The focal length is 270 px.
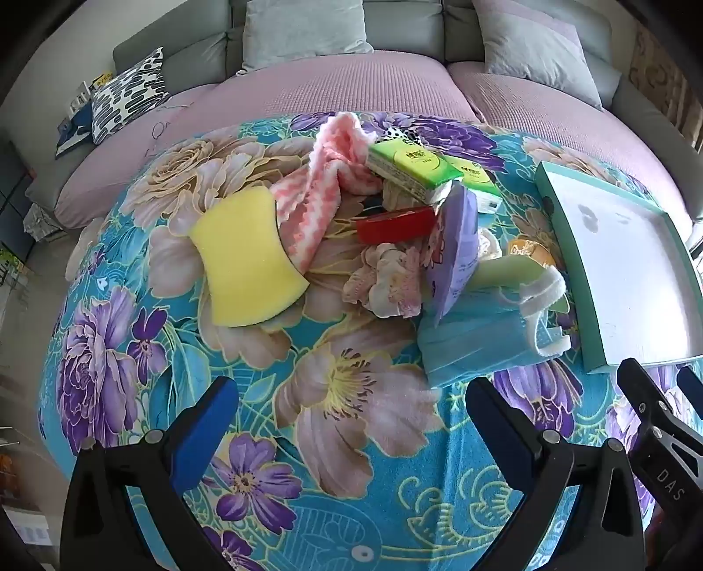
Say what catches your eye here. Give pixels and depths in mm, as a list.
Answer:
- pink-and-white towel [321,198]: 216 mm
- yellow sponge [244,259]: 182 mm
- teal-rimmed tray [570,262]: 181 mm
- blue face mask [470,347]: 141 mm
- floral cloth [343,395]: 172 mm
- purple packet [457,246]: 98 mm

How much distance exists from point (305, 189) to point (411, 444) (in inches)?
8.30

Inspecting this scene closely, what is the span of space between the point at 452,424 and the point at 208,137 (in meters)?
0.510

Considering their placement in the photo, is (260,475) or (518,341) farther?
(260,475)

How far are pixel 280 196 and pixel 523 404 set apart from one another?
259 mm

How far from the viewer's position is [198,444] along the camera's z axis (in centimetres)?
7.1

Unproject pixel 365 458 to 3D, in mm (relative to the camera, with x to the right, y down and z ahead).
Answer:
(10, 99, 151)

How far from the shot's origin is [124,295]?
0.227 m

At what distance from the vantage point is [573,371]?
6.13 inches

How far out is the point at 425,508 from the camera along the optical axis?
0.431ft

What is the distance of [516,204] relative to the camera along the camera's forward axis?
228 mm

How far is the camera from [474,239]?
0.354 ft

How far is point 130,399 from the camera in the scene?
0.578 feet

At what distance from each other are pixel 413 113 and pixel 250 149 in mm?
255

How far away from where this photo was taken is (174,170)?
309mm

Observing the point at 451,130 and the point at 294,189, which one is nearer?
the point at 294,189

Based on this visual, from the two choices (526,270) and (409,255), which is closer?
(526,270)

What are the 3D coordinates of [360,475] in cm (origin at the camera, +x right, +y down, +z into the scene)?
(0.6, 11.0, 14.6)
